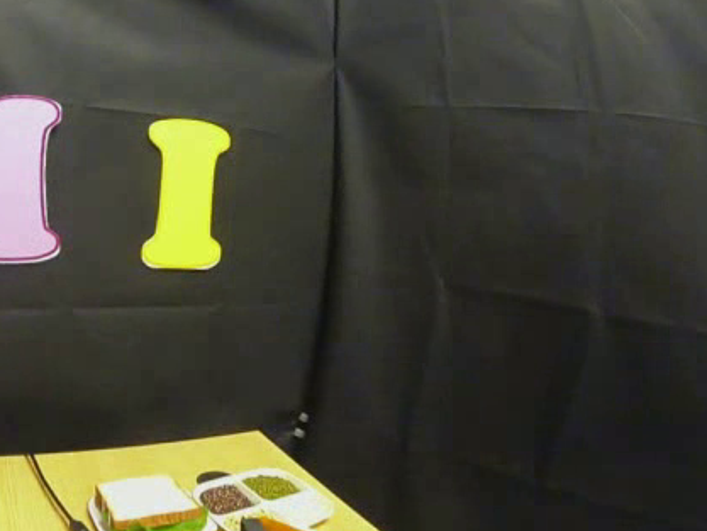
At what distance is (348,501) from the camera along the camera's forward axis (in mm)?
1291

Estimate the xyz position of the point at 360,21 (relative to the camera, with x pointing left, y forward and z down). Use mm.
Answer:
(-69, 1141, -608)

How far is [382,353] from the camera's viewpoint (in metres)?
1.233

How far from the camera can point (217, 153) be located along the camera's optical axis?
103.2cm

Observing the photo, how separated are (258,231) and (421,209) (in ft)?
1.137

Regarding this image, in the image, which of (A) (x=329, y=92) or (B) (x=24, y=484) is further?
(A) (x=329, y=92)

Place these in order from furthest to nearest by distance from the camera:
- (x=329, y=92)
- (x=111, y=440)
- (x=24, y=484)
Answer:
(x=329, y=92) → (x=111, y=440) → (x=24, y=484)

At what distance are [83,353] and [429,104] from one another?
34.46 inches

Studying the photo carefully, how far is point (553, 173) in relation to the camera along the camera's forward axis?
0.955 metres

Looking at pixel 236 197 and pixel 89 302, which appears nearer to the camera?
pixel 89 302

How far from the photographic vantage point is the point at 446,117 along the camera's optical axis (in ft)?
3.511

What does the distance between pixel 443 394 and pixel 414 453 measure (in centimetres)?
17.8

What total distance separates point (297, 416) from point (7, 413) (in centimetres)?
68.7

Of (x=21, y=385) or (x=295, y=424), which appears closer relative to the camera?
(x=21, y=385)

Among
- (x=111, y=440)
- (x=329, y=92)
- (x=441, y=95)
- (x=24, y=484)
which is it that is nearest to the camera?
(x=24, y=484)

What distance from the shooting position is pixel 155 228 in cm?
96.4

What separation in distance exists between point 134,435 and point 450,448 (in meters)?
0.674

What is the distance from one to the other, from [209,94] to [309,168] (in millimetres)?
291

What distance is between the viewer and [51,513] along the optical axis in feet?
1.816

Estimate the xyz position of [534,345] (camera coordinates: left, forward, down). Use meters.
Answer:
(-0.363, 1.010, 0.158)

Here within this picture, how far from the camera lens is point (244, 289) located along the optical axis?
3.684 feet

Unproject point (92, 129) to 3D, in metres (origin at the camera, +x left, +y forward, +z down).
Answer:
(0.439, 0.857, -0.280)

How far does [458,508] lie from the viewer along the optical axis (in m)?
1.118
